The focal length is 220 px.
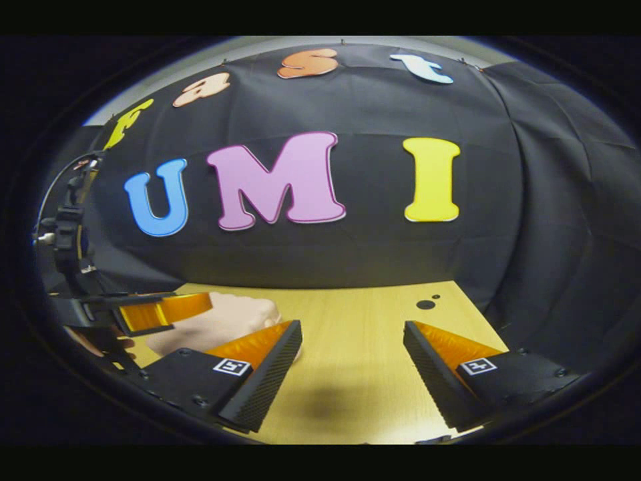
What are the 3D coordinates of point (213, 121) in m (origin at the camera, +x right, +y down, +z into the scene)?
(-0.354, -0.424, 0.500)

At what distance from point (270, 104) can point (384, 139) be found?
0.35 metres

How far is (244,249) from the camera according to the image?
632 millimetres

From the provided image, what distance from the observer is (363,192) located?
53.5 cm

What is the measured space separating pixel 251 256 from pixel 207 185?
0.29 m

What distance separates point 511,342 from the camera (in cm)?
51.0

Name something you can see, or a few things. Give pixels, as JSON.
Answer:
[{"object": "suitcase", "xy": [220, 325]}]

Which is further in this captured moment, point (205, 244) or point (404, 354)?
point (205, 244)

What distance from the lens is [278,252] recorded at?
2.058 ft

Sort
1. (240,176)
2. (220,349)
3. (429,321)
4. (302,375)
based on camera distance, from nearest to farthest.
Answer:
1. (220,349)
2. (302,375)
3. (429,321)
4. (240,176)

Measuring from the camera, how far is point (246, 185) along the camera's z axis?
0.55m

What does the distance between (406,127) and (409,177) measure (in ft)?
0.54

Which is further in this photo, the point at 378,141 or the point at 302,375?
the point at 378,141

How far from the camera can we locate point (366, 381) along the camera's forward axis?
318 mm

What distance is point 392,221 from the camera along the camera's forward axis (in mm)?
555

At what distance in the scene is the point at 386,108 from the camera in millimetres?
448

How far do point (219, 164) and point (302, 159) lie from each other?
0.841 feet

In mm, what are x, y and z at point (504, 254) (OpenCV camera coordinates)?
(667, 52, 552)
